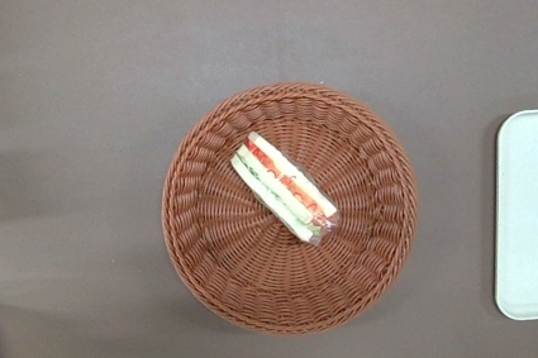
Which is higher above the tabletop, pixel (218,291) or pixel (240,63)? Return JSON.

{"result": "pixel (218,291)"}

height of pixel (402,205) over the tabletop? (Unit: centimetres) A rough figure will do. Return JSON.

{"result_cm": 5}

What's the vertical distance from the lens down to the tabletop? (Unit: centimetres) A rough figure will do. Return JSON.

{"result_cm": 61}

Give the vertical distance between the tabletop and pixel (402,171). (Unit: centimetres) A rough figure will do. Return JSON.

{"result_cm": 6}

